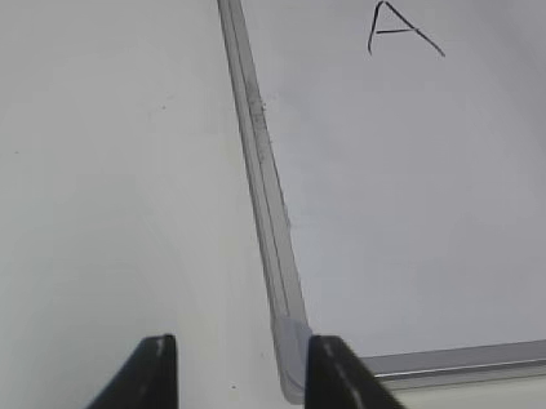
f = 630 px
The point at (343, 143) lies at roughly 19.0 inches from the camera.
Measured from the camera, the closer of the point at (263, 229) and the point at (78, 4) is the point at (263, 229).
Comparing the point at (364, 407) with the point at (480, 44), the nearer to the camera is the point at (364, 407).
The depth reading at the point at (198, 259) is 16.3 inches.
